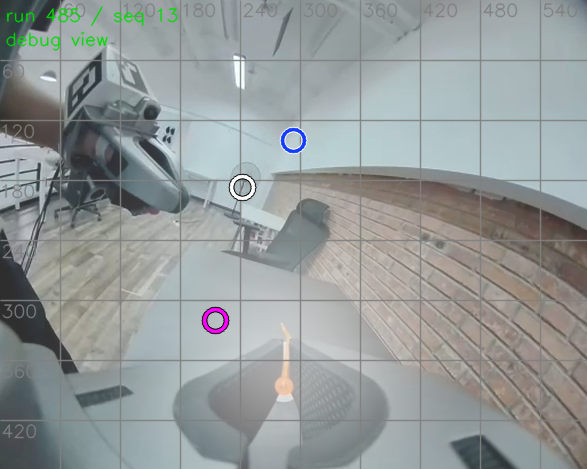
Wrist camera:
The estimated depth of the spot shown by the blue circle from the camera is 3.1 m.
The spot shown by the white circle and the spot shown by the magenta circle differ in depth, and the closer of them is the spot shown by the magenta circle.
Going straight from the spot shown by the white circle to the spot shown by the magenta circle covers 4.1 m.
